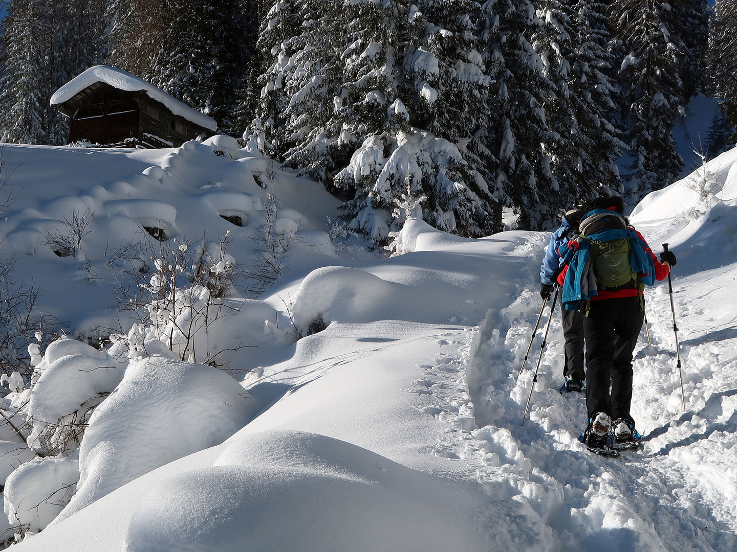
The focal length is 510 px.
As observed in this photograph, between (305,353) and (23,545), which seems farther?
(305,353)

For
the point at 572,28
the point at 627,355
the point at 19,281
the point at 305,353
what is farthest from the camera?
the point at 572,28

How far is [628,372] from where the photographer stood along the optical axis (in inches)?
146

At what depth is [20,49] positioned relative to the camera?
2653 cm

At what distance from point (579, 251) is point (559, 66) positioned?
17.4m

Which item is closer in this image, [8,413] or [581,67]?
[8,413]

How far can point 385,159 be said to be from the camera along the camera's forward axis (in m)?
13.7

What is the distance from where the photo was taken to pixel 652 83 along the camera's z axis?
27.0 metres

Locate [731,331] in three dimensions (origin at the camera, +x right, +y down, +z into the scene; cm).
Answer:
(347, 53, 506)

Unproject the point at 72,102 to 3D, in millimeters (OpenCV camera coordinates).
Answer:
(-10959, -6409, 18675)

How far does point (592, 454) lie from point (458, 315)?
343 cm

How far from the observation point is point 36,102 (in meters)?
25.7

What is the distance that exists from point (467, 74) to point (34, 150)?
11.4 m

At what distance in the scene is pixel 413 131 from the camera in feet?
45.3

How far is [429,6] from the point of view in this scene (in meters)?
13.9

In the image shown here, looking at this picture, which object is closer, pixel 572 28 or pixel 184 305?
pixel 184 305

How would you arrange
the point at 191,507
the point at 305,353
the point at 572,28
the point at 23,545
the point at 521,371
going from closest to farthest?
the point at 191,507, the point at 23,545, the point at 521,371, the point at 305,353, the point at 572,28

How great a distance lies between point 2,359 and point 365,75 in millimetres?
10838

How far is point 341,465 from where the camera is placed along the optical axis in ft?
7.60

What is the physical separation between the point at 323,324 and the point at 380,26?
1011 cm

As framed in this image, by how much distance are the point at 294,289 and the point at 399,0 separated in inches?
396

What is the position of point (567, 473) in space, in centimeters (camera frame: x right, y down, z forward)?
(123, 122, 322)

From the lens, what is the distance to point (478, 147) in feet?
51.5
